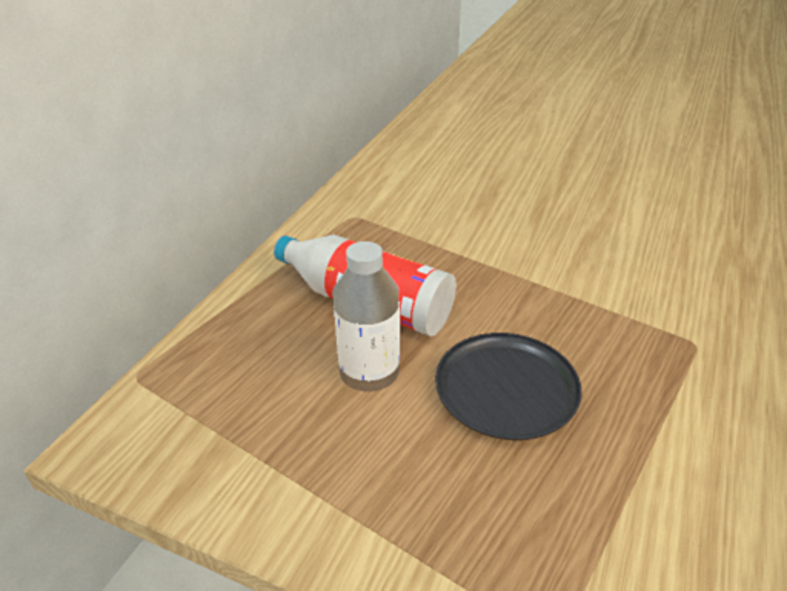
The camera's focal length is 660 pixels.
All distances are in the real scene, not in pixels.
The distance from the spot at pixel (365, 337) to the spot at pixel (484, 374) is 13 cm.
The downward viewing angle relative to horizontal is 39 degrees.
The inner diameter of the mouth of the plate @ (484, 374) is 13 cm.
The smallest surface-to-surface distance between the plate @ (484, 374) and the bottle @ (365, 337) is 4 cm.
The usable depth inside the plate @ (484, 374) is 1 cm.
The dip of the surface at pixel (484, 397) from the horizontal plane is 0 degrees.
